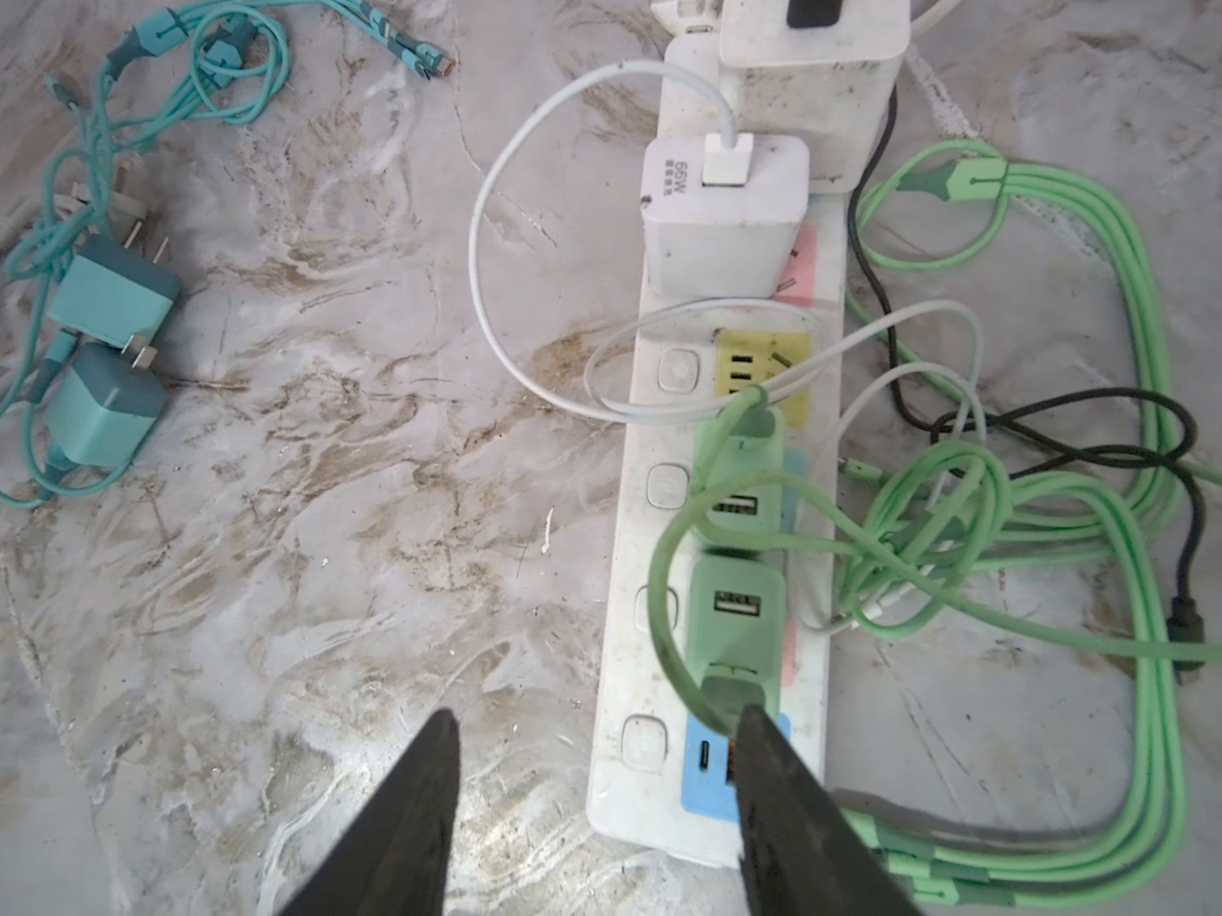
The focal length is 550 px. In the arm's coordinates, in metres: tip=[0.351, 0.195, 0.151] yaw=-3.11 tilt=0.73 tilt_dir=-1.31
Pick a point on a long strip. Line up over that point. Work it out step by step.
Long strip: pixel (639, 677)
Where the gripper would land: (659, 655)
Offset right in the image ≈ -0.007 m
Offset up in the image ≈ -0.007 m
Image right, in the arm's axes = (cos(yaw), sin(yaw)) = (cos(-3.11), sin(-3.11)) = (-1.000, -0.032)
Image up, in the arm's axes = (-sin(yaw), cos(yaw)) = (0.032, -1.000)
Move = offset right × image right + offset up × image up = -0.007 × (-1.000, -0.032) + (-0.007) × (0.032, -1.000) = (0.007, 0.007) m
New position = tip + move = (0.351, 0.195) + (0.007, 0.007) = (0.358, 0.202) m
Distance to move = √(0.007² + 0.007²) = 0.010 m
Lined up already (within 0.02 m)? 0.010 < 0.02, so yes
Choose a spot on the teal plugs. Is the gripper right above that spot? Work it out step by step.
Teal plugs: pixel (114, 297)
Where the gripper would land: (659, 655)
Offset right in the image ≈ -0.269 m
Offset up in the image ≈ 0.151 m
Image right, in the arm's axes = (cos(yaw), sin(yaw)) = (cos(-3.11), sin(-3.11)) = (-1.000, -0.032)
Image up, in the arm's axes = (-sin(yaw), cos(yaw)) = (0.032, -1.000)
Move = offset right × image right + offset up × image up = -0.269 × (-1.000, -0.032) + 0.151 × (0.032, -1.000) = (0.274, -0.142) m
New position = tip + move = (0.351, 0.195) + (0.274, -0.142) = (0.625, 0.053) m
Distance to move = √(0.274² + (-0.142)²) = 0.309 m
Lined up (within 0.02 m)? 0.309 ≥ 0.02, so no
